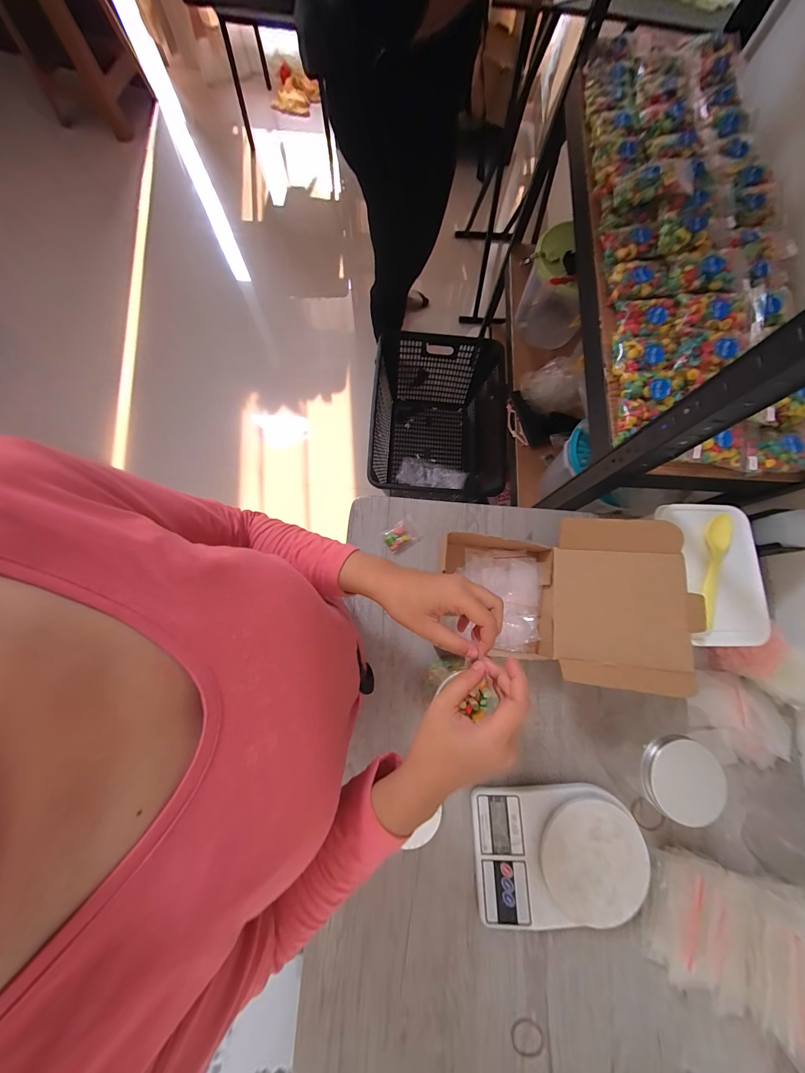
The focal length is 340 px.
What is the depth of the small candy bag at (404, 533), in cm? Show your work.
Edge pixels: (385, 546), (414, 527)
Physical span ≈ 5.6 cm
Apparent span = √((414 − 385)² + (546 − 527)²) = 35 px
Distance = focal length × physical span / apparent span = 340 × 5.6 / 35 = 54.4 cm
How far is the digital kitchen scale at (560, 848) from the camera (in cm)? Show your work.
Edge pixels: (474, 856), (649, 856)
Physical span ≈ 22.4 cm
Apparent span = 649 − 474 = 175 px
Distance = focal length × physical span / apparent span = 340 × 22.4 / 175 = 43.5 cm
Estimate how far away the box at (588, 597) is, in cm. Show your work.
Edge pixels: (440, 567), (702, 605)
Physical span ≈ 36.9 cm
Apparent span = √((702 − 440)² + (605 − 567)²) = 265 px
Distance = focal length × physical span / apparent span = 340 × 36.9 / 265 = 47.3 cm
